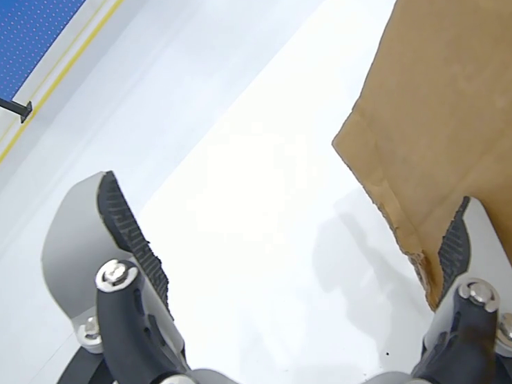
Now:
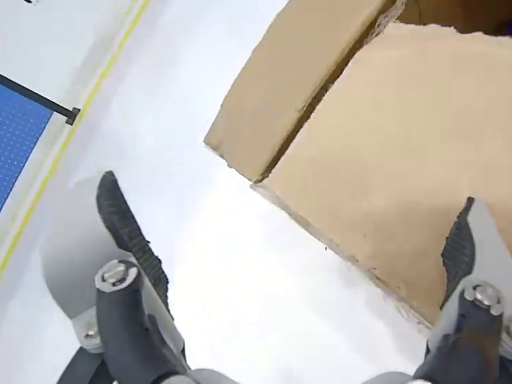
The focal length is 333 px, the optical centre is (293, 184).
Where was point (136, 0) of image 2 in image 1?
out of view
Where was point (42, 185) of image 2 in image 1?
[101, 23]
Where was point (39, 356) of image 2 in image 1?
[66, 182]
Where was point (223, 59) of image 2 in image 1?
out of view
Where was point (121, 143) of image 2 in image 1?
out of view
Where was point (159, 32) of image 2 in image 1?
out of view
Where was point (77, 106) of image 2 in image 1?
out of view
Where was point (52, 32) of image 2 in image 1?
out of view
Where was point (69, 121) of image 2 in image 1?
out of view
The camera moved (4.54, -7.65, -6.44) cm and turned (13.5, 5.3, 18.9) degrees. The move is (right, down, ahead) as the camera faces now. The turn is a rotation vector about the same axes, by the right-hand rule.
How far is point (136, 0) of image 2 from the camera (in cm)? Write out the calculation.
Same point in image 1: out of view, so can't triangulate
Estimated depth ≈ 255.1 cm
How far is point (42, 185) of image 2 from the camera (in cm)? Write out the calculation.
Same point in image 1: (101, 23)
Lens distortion: too large to triangulate
Estimated depth ≈ 224.7 cm
